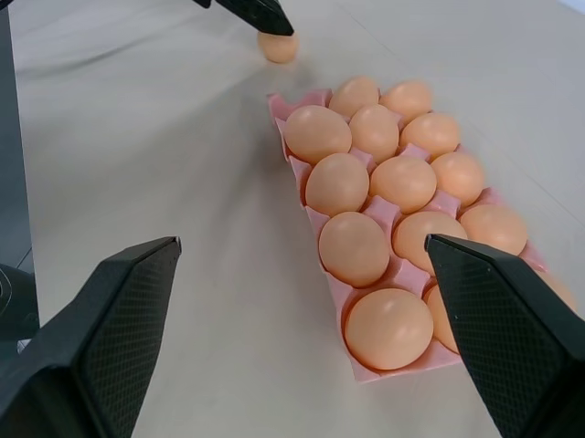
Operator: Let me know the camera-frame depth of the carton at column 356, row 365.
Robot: 0.175 m
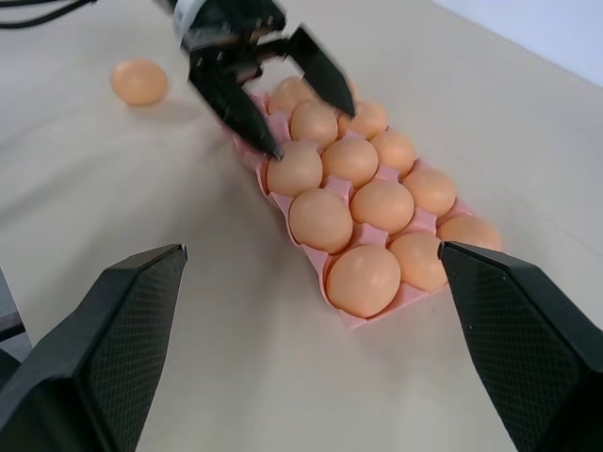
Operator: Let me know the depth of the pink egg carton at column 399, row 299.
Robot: 0.215 m
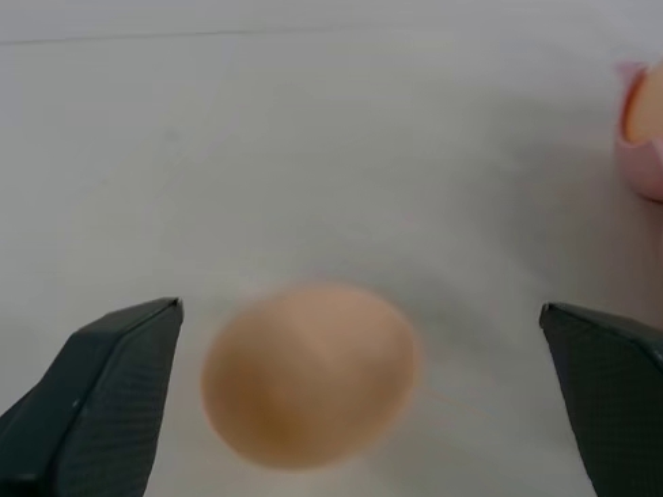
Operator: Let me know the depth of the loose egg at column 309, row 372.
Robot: 0.111 m
